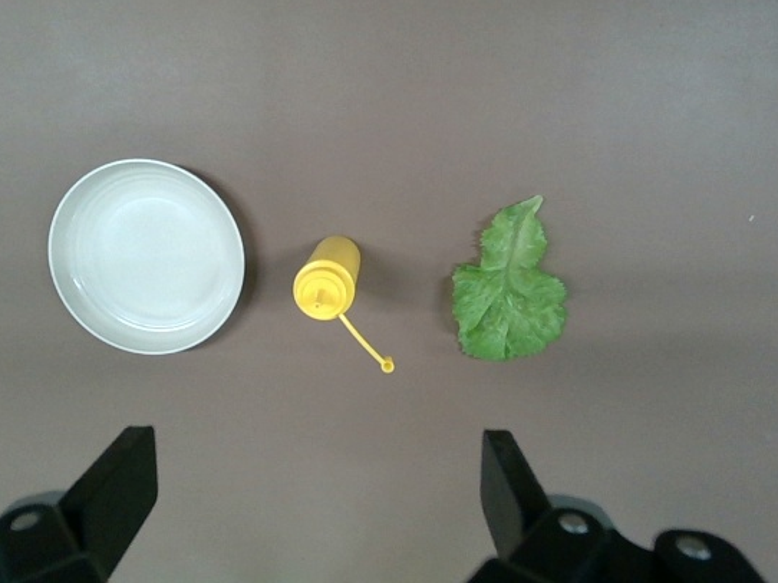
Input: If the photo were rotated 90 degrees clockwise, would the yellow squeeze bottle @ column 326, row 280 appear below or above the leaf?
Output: Above.
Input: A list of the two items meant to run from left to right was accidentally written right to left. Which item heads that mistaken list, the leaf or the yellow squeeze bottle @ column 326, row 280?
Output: The leaf.
